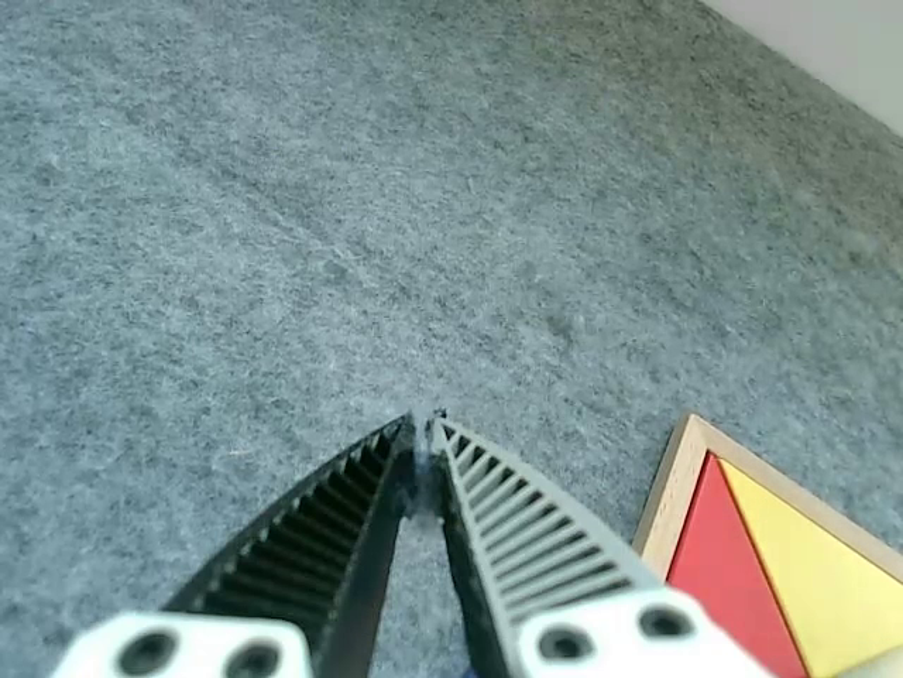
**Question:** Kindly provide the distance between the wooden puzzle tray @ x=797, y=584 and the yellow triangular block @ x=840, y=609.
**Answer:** The distance from the wooden puzzle tray @ x=797, y=584 to the yellow triangular block @ x=840, y=609 is 16 mm.

